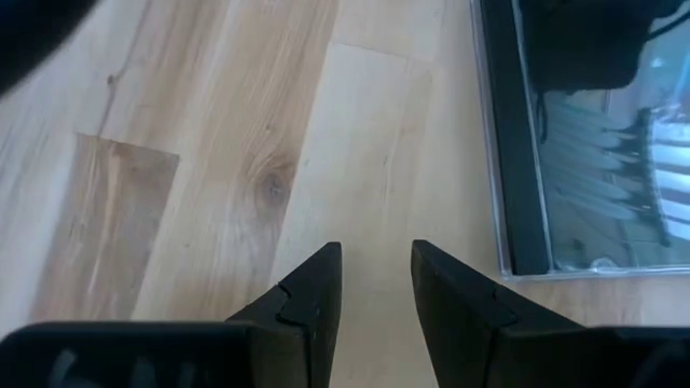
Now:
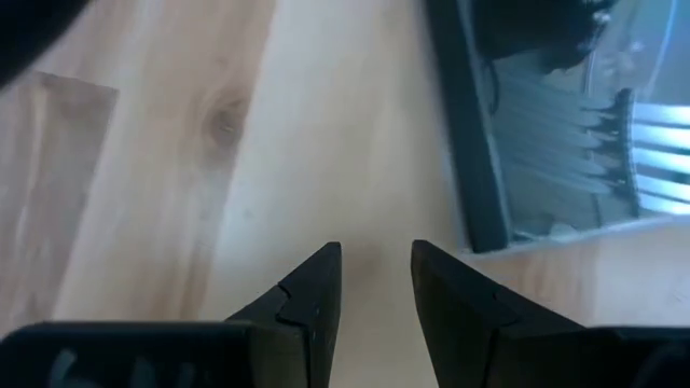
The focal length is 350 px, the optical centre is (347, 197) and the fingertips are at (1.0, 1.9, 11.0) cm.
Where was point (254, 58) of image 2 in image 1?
[301, 125]
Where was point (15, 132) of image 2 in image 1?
[91, 195]
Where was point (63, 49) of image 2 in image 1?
[134, 121]
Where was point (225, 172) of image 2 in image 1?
[274, 232]
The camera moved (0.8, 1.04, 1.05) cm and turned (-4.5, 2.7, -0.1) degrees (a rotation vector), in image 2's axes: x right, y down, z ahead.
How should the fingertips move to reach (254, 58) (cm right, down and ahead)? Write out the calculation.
In image 1: (301, 125)
Lens distortion: small
Without the rotation = (301, 125) rotated by (4.5, -2.7, 0.1) degrees = (283, 95)
Shift in y = 95 - 58 = 37 px
Pixels from centre = 95 - 197 = -102 px
Depth = (focal length * move down - pixels from centre * move ahead) / shift = (350 * 1.04 - (-102) * 1.05) / 37 = (364 - (-107.1)) / 37 = 471.1 / 37 = 12.7 cm
Right of the camera = (x - centre x) * depth / focal length = (254 - 347) * 12.7 / 350 = -3.4 cm
Down from the camera = (y - centre y) * depth / focal length = (58 - 197) * 12.7 / 350 = -5.0 cm
From the fingertips = (right, down, depth) - fingertips = (-3.4, -5.0, 12.7) - (1.0, 1.9, 11.0) = (-4.4, -6.9, 1.7) cm
Is that point where the fingertips would close? no
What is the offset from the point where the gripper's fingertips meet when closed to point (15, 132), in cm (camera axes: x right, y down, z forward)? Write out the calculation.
In image 1: (91, 195)
Lens distortion: small
Without the rotation = (91, 195) rotated by (4.5, -2.7, 0.1) degrees = (64, 166)
Shift in x = 64 - 15 = 49 px
Pixels from centre = 64 - 347 = -283 px
Depth = (focal length * move right - pixels from centre * move ahead) / shift = (350 * 0.8 - (-283) * 1.05) / 49 = (280 - (-297.15)) / 49 = 577.15 / 49 = 11.8 cm
Right of the camera = (x - centre x) * depth / focal length = (15 - 347) * 11.8 / 350 = -11.2 cm
Down from the camera = (y - centre y) * depth / focal length = (132 - 197) * 11.8 / 350 = -2.2 cm
From the fingertips = (right, down, depth) - fingertips = (-11.2, -2.2, 11.8) - (1.0, 1.9, 11.0) = (-12.2, -4.1, 0.8) cm
Is that point where the fingertips would close? no
